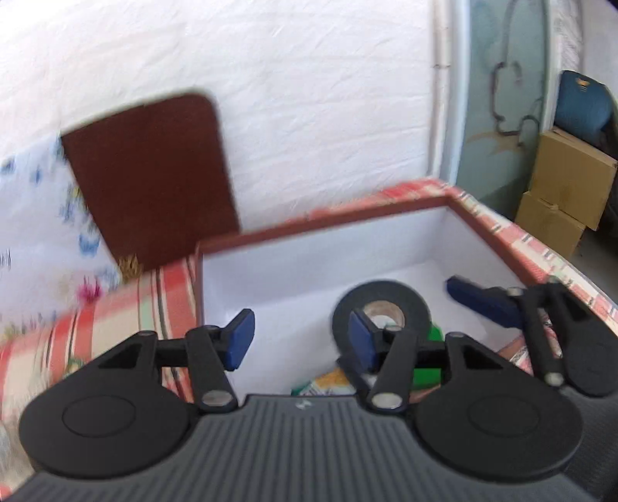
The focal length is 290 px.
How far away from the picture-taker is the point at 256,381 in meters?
0.252

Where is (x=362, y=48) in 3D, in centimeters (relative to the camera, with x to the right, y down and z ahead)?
(10.3, -33.6, 39.3)

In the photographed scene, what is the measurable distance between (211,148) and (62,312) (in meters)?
0.343

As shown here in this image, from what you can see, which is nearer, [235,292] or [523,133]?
[235,292]

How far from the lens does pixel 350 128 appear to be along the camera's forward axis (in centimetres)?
47.0

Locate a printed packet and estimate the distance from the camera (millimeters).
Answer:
[328, 386], 219 millimeters

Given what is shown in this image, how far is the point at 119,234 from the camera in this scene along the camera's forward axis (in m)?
0.337

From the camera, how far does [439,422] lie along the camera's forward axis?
0.046 m

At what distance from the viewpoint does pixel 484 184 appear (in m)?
0.786

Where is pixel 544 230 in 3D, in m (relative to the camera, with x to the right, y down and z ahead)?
(0.961, -0.072, 0.838)

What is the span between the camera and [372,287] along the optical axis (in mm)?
300

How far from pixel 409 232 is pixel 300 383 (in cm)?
19.9

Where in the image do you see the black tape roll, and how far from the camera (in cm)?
(381, 311), 27.8 cm

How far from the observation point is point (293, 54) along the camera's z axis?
0.351 m

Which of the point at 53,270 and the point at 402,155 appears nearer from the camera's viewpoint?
the point at 53,270

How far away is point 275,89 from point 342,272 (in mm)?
274

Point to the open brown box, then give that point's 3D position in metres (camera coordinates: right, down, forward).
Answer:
(321,228), at (0.019, -0.020, 0.274)

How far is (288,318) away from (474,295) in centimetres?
21.0

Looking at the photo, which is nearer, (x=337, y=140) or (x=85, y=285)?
(x=85, y=285)

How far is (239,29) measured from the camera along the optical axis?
296 millimetres
